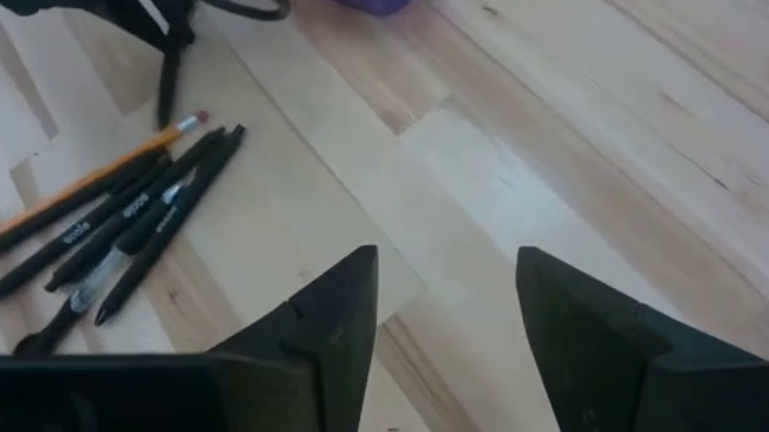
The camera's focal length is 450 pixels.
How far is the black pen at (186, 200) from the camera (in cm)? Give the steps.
Real size ≈ 14.6 cm
Edge pixels: (98, 324), (240, 126)
Apparent size = √((240 - 98)² + (324 - 126)²) = 244 px
Distance from the camera = focal length × real size / apparent size = 450 × 14.6 / 244 = 26.9 cm
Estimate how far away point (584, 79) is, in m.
0.27
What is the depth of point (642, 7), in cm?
27.7
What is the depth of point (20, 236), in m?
0.29
